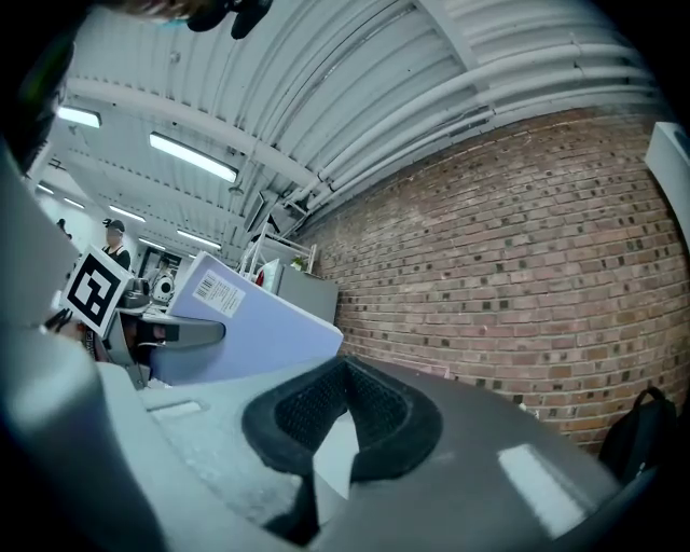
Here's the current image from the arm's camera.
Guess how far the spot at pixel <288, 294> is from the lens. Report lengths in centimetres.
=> 100.9 cm.
